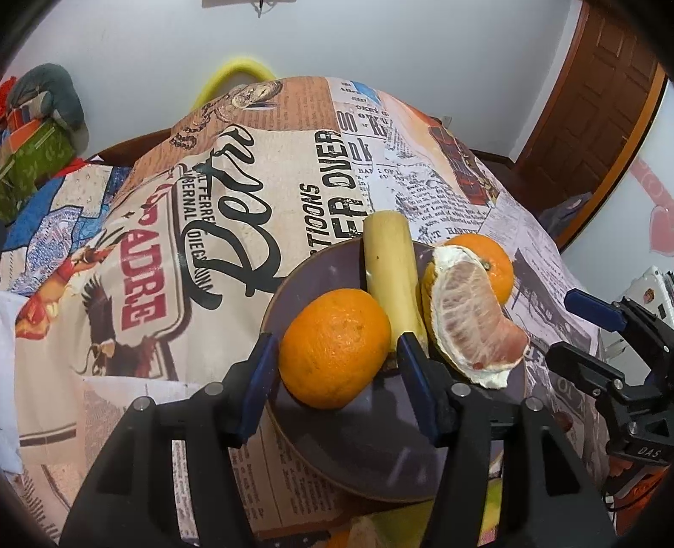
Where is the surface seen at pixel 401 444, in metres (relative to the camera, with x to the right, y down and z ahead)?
(0.038, 0.102, 0.129)

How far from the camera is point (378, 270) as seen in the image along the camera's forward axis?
6.59 inches

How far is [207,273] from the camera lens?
17.9cm

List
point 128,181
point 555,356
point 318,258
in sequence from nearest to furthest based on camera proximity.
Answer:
point 555,356
point 318,258
point 128,181

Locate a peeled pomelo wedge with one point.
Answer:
[470, 320]

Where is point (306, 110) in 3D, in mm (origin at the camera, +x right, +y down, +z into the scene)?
(-50, -262, 359)

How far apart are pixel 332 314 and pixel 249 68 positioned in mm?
1286

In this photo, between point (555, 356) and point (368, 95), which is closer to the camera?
point (555, 356)

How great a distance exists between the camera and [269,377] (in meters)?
0.096

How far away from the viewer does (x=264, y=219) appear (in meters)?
0.238

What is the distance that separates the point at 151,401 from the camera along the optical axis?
62mm

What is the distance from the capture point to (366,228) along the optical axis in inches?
7.41

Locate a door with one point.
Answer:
(594, 104)

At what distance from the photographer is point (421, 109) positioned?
4.295 feet

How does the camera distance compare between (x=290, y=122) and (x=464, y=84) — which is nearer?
(x=290, y=122)

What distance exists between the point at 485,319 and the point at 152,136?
810 mm

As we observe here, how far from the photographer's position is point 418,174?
33.0 centimetres

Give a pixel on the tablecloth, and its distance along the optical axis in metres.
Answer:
[252,176], 0.278 metres

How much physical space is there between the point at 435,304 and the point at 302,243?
125 mm

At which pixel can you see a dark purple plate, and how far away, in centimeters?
(338, 270), 18.7 centimeters

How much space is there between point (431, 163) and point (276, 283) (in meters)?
0.301
